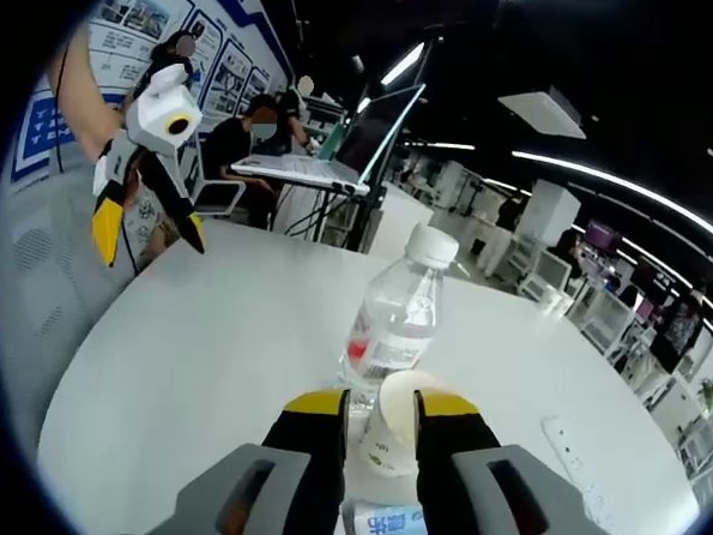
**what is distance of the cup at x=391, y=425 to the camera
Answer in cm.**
approximately 12.9 centimetres

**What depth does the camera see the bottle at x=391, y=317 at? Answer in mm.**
approximately 160 millimetres

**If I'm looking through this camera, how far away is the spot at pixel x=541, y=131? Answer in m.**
approximately 2.479 metres

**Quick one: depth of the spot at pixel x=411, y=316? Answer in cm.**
approximately 15.9 centimetres

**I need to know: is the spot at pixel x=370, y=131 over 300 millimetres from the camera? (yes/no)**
yes

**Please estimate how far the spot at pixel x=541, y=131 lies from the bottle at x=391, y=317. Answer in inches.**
approximately 156.8 inches

